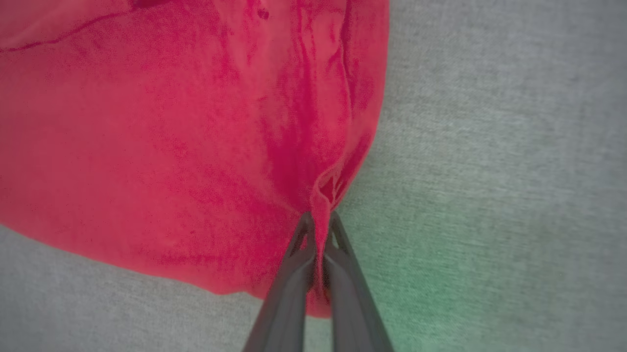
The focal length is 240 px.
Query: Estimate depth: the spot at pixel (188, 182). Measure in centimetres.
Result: 11.4
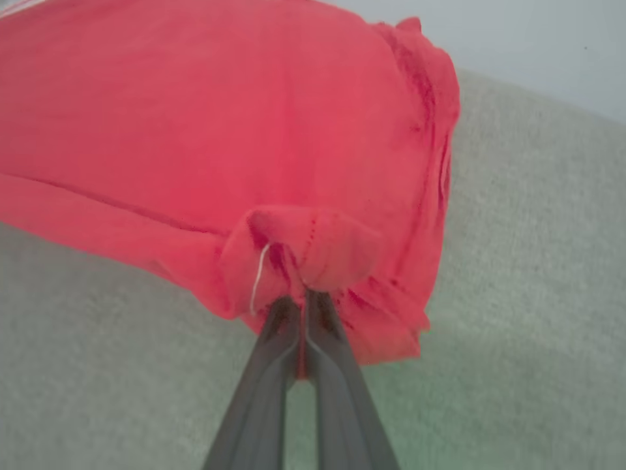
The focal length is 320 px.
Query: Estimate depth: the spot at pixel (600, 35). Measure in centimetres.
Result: 33.2
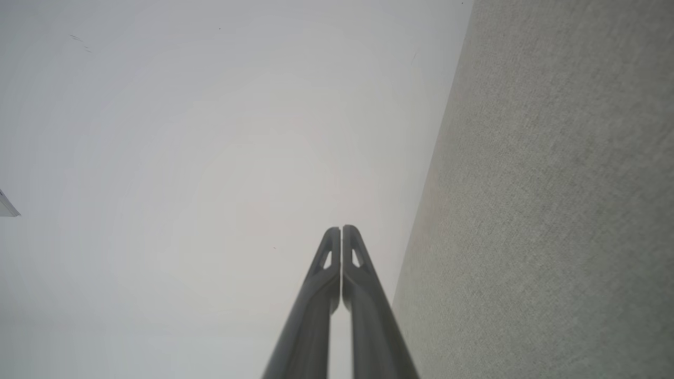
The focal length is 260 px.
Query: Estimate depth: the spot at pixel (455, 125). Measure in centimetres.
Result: 32.0
